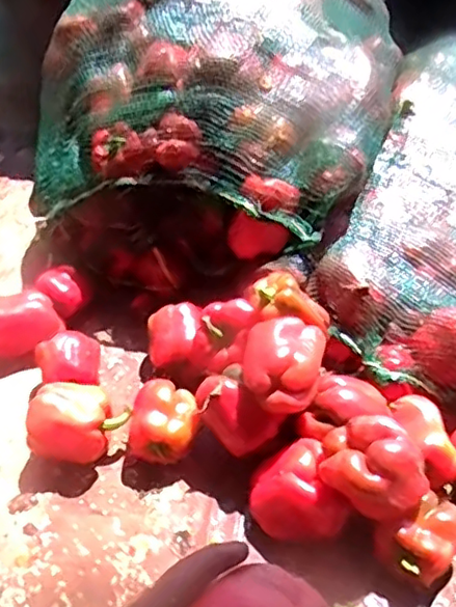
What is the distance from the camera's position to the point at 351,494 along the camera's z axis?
26.42 inches

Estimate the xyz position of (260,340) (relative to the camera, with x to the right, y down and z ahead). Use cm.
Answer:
(3.7, 4.4, 73.7)

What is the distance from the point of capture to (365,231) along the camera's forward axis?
0.90 m

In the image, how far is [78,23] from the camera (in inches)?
38.27

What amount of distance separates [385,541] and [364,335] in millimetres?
269

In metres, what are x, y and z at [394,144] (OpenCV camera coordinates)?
(0.246, -0.233, 0.993)

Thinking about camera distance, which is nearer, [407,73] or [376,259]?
[376,259]

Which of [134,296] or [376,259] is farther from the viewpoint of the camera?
[134,296]

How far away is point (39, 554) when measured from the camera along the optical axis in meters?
0.73

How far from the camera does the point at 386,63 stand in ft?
3.48

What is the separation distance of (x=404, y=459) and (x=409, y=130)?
1.820 ft

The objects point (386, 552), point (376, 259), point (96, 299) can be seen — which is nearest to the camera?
point (386, 552)

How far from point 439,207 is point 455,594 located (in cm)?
51.9

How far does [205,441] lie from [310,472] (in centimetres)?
16.1

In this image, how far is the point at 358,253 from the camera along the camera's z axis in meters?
0.87

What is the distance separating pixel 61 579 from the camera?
70.9 centimetres

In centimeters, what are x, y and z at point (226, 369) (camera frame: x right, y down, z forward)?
(-0.2, 8.4, 79.0)

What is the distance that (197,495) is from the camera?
778 mm

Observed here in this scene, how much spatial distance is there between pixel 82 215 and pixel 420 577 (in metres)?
0.71

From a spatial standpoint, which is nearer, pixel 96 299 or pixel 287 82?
pixel 287 82

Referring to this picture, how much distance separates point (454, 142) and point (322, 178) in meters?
0.26

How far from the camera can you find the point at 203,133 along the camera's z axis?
2.858 feet

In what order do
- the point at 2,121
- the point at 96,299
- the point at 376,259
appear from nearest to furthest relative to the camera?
the point at 376,259
the point at 96,299
the point at 2,121
